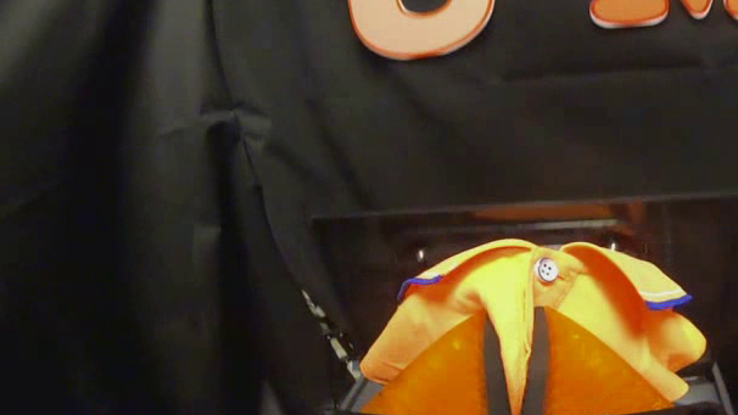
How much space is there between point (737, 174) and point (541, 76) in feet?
1.32

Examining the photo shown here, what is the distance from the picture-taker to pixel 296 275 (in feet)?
3.11

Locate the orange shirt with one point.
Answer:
(593, 296)

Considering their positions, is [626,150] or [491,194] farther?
[491,194]

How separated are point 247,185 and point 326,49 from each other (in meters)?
0.37

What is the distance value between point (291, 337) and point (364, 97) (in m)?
0.68

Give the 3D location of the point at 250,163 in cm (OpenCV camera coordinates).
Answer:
(-27.0, -9.9, 86.3)

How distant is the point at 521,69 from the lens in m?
0.58

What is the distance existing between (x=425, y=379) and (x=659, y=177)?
25.06 inches

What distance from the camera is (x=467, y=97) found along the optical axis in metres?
0.65

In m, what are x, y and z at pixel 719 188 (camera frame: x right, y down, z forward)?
(0.575, -0.017, 0.480)

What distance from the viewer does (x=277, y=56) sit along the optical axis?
810 millimetres

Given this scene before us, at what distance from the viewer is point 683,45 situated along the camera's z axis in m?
0.41

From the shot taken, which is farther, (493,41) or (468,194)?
(468,194)

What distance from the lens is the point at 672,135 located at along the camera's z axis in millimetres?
489

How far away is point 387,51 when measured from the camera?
690mm

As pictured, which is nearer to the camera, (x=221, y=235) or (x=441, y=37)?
(x=441, y=37)

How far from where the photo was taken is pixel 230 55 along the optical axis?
2.586 ft
